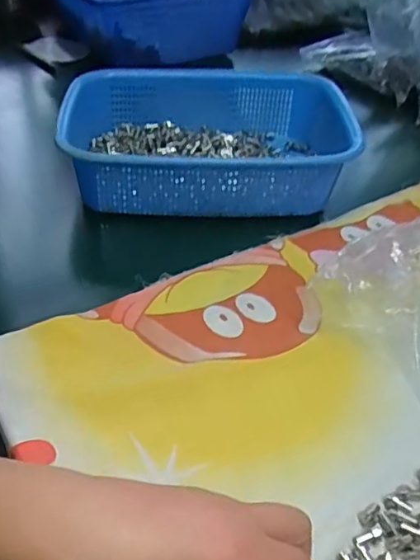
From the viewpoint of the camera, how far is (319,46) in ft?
2.741

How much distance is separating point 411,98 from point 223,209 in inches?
13.54

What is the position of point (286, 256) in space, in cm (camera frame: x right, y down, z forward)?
(6.7, -2.0, 51.6)

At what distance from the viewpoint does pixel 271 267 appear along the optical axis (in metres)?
0.504

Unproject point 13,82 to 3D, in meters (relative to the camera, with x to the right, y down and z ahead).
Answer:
(-0.347, -0.343, 0.993)

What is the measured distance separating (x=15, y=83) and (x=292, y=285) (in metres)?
0.742

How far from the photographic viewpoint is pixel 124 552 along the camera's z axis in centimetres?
21.7

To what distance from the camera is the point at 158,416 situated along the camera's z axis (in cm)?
36.3

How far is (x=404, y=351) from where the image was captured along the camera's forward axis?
412 mm

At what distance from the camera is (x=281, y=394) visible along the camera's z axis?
1.272 ft

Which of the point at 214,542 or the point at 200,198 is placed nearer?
the point at 214,542

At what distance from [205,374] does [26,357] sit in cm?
13.4

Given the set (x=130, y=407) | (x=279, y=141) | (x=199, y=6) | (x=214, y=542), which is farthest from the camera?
(x=199, y=6)

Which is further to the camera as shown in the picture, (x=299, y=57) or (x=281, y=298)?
(x=299, y=57)

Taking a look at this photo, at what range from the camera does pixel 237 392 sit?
38.5 centimetres

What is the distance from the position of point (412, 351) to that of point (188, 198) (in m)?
0.246

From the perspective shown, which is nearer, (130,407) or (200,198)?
(130,407)

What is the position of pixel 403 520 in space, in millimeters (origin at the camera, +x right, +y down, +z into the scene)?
(112, 140, 320)

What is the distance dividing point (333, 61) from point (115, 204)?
43.9 cm

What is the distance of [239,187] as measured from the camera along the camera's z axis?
1.752 feet

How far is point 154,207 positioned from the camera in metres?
0.544

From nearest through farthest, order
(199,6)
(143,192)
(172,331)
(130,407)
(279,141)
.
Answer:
(130,407), (172,331), (143,192), (279,141), (199,6)

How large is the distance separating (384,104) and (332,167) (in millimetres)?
297
